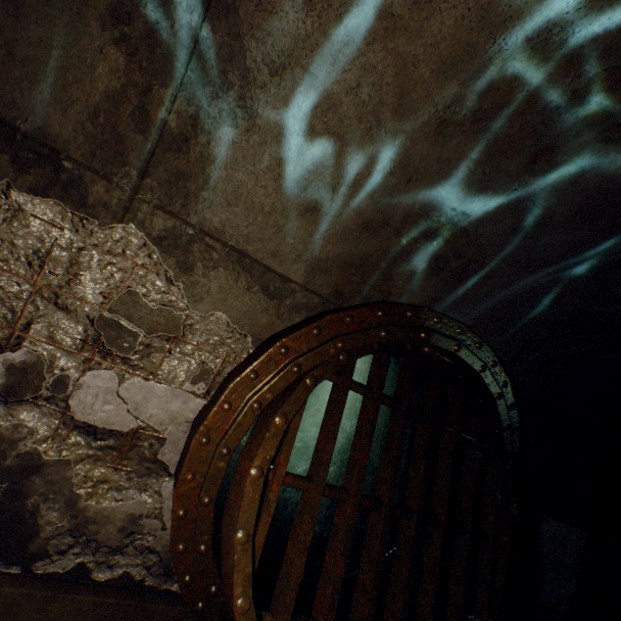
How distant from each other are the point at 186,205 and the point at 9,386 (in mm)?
1499

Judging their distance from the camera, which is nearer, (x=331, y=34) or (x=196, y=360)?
(x=331, y=34)

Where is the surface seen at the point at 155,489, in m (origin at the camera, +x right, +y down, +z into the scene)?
(-1.10, 1.27, 2.32)

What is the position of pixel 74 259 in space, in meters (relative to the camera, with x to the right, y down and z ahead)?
(-1.38, -0.30, 1.90)

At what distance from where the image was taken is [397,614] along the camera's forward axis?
2.21 meters

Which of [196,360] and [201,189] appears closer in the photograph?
[201,189]

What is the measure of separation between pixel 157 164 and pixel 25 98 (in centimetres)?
65

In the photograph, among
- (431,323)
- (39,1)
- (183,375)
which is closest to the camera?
(39,1)

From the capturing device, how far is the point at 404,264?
2.34m

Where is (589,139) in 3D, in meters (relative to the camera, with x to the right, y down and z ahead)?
(1.44, -0.88, 1.69)

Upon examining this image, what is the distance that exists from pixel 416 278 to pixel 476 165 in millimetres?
815

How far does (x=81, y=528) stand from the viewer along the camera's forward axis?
220 centimetres

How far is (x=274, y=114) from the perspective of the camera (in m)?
1.75

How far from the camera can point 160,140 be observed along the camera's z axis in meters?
1.79

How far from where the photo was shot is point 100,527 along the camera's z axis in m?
2.24

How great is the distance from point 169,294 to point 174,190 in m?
0.64

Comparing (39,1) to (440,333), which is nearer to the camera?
(39,1)

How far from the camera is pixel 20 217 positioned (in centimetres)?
178

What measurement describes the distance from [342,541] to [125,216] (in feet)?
7.94

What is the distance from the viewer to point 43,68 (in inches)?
62.3

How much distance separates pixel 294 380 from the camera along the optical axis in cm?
224

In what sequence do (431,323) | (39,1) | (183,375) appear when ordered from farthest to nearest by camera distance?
(431,323) → (183,375) → (39,1)

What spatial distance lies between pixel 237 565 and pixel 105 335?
4.99 feet
